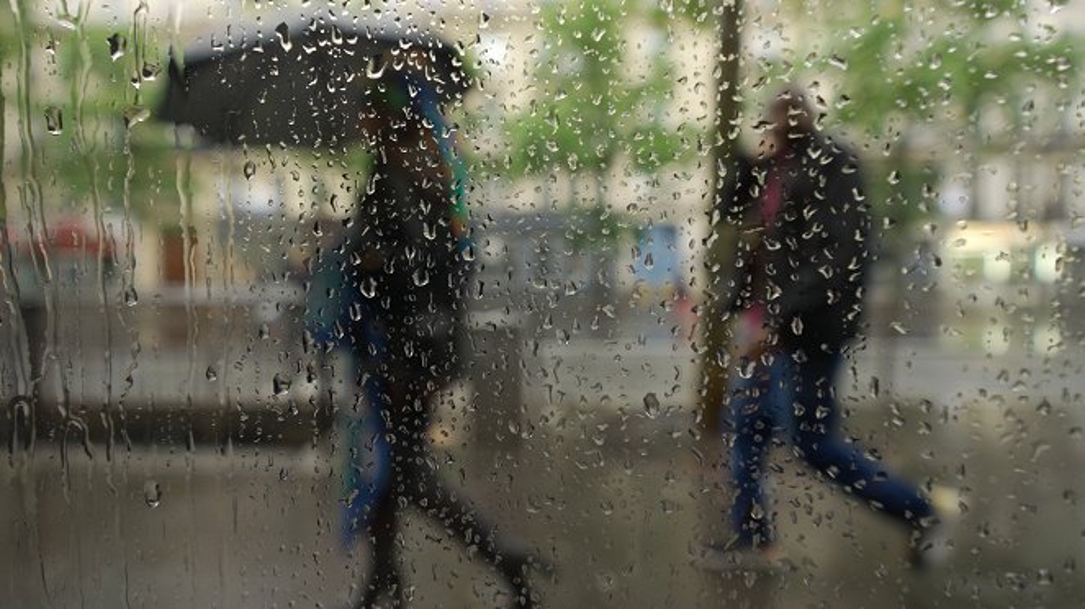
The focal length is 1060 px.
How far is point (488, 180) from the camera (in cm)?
329.5
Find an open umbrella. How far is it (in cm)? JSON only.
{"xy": [298, 81], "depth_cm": 336.8}
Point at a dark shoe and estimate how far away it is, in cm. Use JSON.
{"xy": [742, 557], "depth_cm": 321.6}
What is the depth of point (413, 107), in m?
3.322
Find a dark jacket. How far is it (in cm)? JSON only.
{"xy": [406, 275], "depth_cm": 334.0}
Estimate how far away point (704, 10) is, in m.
3.159
